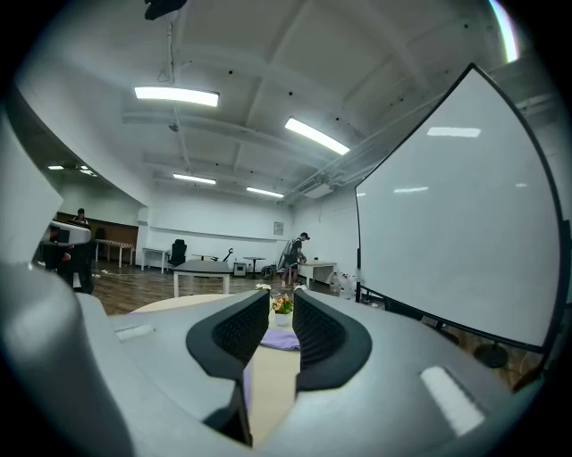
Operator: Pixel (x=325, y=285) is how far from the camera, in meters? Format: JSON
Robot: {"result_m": 3.80}
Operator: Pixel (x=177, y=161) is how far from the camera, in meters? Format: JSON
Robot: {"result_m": 3.15}
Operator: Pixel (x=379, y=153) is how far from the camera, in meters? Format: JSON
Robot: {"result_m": 2.56}
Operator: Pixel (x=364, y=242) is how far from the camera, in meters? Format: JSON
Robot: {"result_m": 0.99}
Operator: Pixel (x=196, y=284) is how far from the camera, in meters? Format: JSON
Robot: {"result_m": 3.04}
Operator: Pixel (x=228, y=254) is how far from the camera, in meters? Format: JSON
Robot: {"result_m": 4.32}
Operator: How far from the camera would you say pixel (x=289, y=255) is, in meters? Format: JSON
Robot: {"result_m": 3.50}
